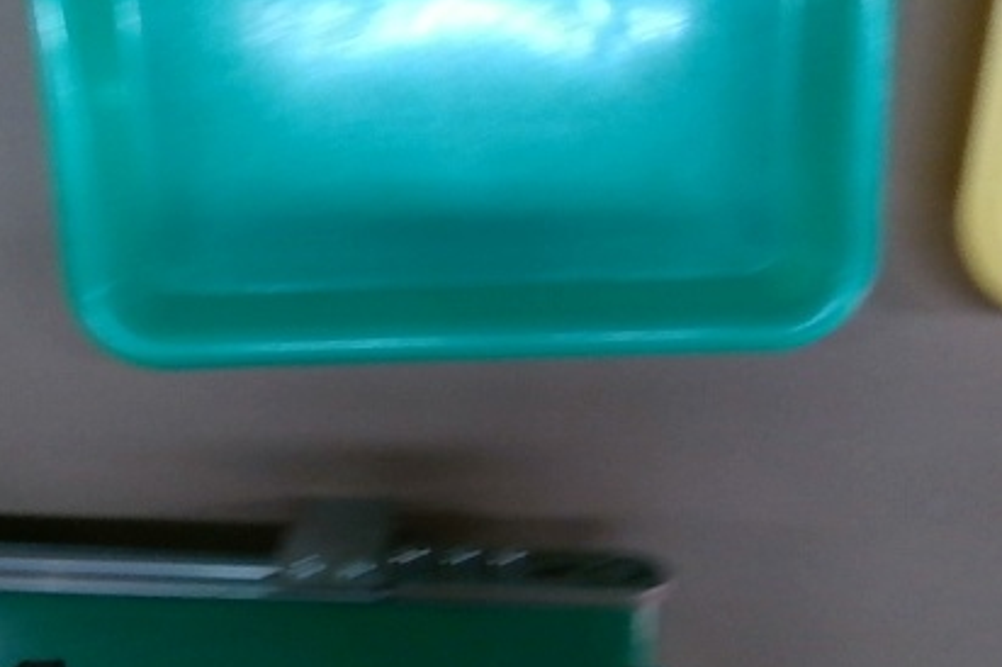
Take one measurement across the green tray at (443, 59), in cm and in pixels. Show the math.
Actual span ≈ 25.2 cm
Edges: (40, 63), (888, 63)
Apparent span = 888 - 40 = 848 px
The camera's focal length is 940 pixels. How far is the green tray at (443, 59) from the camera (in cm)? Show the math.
Depth = focal length × actual span / apparent span = 940 × 25.2 / 848 = 27.9 cm
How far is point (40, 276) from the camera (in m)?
0.323
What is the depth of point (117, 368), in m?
0.330
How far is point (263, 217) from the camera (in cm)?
31.4
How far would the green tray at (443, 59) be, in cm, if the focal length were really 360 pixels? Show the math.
Depth = focal length × actual span / apparent span = 360 × 25.2 / 848 = 10.7 cm
